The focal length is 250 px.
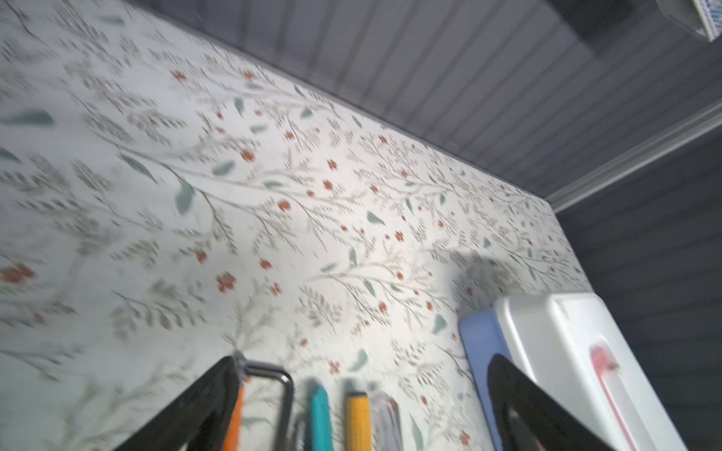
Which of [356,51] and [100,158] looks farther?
[356,51]

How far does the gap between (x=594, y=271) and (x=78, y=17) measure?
43.97 inches

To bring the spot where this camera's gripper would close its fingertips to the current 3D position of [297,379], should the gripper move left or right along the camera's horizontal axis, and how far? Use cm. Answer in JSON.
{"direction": "left", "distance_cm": 5.8}

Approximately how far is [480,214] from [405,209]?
0.212 m

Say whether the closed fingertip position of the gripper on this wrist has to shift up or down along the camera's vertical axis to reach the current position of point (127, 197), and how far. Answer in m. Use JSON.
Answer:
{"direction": "up", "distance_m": 0.075}

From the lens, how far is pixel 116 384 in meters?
0.175

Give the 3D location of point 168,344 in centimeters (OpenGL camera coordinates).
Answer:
(-15.1, -8.7, -19.8)

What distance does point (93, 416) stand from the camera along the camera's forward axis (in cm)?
16.4

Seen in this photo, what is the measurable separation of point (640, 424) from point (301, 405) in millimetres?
319

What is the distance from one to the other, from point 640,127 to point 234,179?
900mm

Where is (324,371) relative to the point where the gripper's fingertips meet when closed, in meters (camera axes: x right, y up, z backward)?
(-0.035, -0.081, -0.151)

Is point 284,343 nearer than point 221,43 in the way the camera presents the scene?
Yes

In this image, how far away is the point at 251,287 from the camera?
248 mm

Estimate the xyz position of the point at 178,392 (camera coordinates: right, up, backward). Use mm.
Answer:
(-136, -116, -188)

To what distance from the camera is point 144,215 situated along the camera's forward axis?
0.754 feet

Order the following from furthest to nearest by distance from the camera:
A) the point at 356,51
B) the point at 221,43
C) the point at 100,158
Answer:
the point at 356,51
the point at 221,43
the point at 100,158

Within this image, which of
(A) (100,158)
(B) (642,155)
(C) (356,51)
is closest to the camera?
(A) (100,158)

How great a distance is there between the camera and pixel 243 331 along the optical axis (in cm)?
22.7

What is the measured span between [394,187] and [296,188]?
176 mm

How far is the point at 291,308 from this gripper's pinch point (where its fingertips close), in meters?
0.179

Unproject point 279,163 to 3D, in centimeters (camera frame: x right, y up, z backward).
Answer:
(-10.8, 7.6, -33.4)

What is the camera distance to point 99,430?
0.163 m

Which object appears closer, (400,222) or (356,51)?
(400,222)

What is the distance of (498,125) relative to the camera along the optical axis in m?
0.580

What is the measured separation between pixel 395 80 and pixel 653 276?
0.754 metres

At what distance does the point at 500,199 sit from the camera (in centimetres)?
61.7

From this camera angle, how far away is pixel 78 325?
179 millimetres
